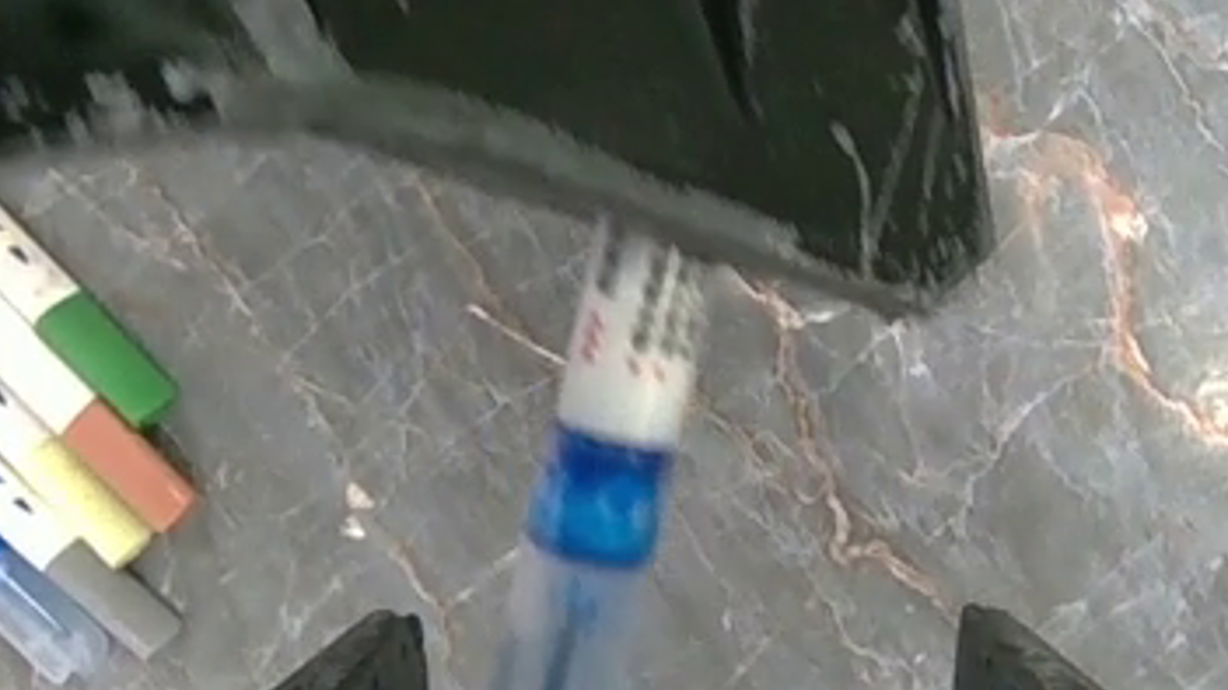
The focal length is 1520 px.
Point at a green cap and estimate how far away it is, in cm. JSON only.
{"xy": [78, 327], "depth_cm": 31.7}
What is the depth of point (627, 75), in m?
0.105
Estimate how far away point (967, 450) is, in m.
0.295
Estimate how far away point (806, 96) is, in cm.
11.8
